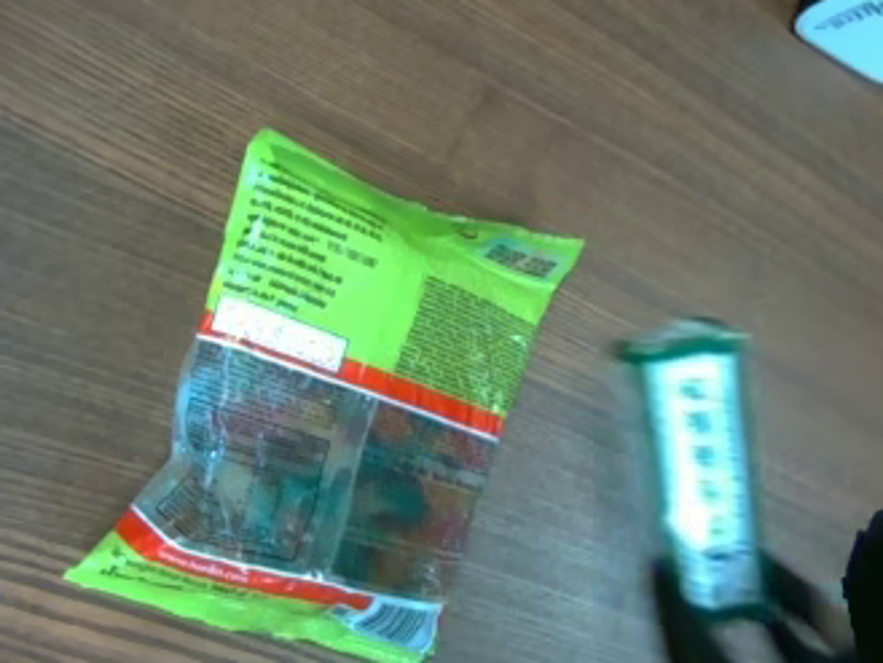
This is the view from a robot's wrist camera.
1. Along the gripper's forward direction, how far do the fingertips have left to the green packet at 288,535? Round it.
0.15 meters
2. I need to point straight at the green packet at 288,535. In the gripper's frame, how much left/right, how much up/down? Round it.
left 0.04 meters, then down 0.14 meters
